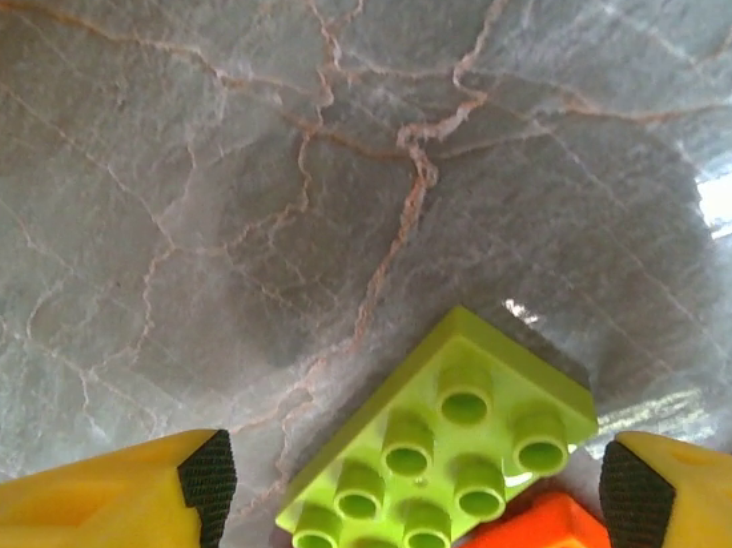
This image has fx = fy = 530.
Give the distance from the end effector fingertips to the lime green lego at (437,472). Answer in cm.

0.7 centimeters

